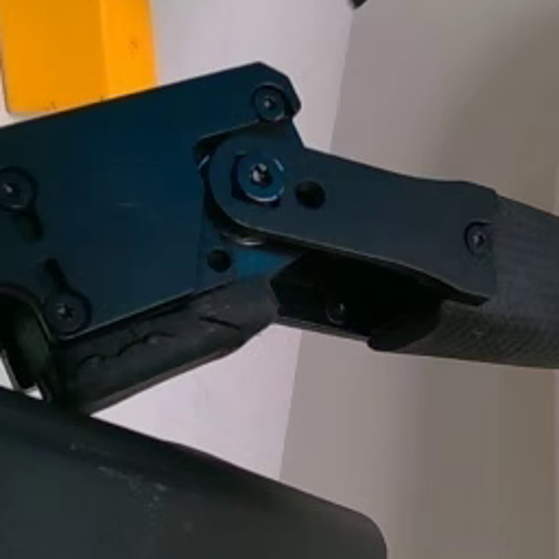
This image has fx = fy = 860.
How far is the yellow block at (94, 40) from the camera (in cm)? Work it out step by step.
Real span ≈ 5.8 cm
Opposite edges: (1, 49), (151, 35)
Apparent span = √((151 − 1)² + (49 − 35)²) = 151 px
Depth = focal length × real span / apparent span = 860 × 5.8 / 151 = 33.0 cm
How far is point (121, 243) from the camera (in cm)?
8.0
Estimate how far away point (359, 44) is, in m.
0.85
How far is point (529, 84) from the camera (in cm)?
78.0
